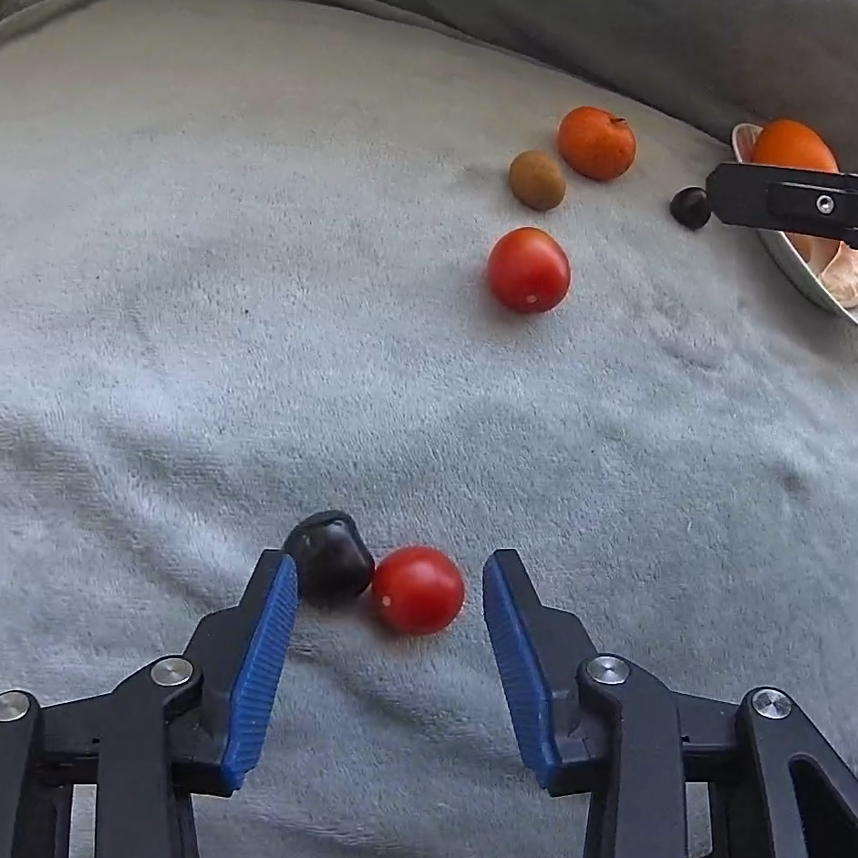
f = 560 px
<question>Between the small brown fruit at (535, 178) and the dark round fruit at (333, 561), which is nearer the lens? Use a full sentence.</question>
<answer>Comparing the dark round fruit at (333, 561) with the small brown fruit at (535, 178), the nearer to the camera is the dark round fruit.</answer>
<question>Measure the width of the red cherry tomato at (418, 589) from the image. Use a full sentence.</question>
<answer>The breadth of the red cherry tomato at (418, 589) is about 25mm.</answer>
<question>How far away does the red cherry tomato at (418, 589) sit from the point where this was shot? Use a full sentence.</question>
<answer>The z-distance from the camera to the red cherry tomato at (418, 589) is 140mm.</answer>
